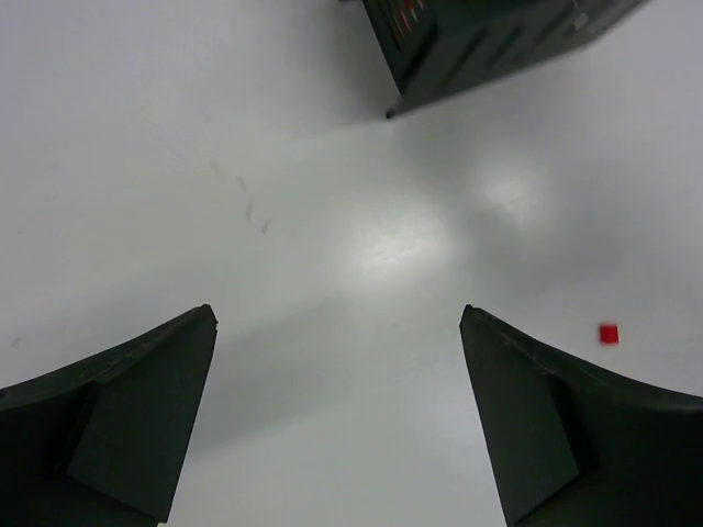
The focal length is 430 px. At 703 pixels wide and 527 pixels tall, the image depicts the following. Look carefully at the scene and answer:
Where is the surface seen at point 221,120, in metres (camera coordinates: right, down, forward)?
(-0.100, -0.107, 0.320)

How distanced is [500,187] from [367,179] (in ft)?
0.355

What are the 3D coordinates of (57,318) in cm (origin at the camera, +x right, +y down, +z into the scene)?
(-21.2, 3.9, 30.3)

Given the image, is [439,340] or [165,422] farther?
[439,340]

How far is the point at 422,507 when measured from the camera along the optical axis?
33.2 cm

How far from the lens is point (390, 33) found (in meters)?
0.283

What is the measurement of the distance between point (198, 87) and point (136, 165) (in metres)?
0.074

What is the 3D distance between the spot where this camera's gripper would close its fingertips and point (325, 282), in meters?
0.178

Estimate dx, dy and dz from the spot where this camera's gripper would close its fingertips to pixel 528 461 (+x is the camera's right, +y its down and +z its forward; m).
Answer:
(0.045, 0.025, -0.055)

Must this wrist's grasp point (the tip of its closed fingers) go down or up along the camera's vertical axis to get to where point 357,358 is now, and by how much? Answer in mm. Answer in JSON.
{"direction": "down", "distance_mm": 53}

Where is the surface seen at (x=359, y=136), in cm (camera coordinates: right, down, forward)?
(0.3, -9.8, 33.2)

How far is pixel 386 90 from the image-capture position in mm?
336

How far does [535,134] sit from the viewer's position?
35.0 centimetres

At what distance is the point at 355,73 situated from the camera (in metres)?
0.333

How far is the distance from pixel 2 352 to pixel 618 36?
21.23 inches

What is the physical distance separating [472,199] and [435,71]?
0.365ft

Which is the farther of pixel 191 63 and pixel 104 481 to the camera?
pixel 191 63

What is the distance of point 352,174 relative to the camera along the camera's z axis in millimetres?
331

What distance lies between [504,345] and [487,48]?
219 millimetres

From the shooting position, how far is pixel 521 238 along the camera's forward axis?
34.6 centimetres

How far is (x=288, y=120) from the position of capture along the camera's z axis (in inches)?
12.84

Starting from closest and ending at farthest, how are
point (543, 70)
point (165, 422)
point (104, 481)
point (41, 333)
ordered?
point (104, 481) < point (165, 422) < point (41, 333) < point (543, 70)

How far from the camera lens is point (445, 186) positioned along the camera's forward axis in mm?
340

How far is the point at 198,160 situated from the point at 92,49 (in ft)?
0.358

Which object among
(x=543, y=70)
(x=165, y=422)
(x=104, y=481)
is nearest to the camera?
(x=104, y=481)

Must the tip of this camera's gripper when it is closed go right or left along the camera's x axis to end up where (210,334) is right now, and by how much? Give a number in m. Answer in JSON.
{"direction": "left", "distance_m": 0.044}

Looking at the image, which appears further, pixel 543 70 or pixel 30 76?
pixel 543 70
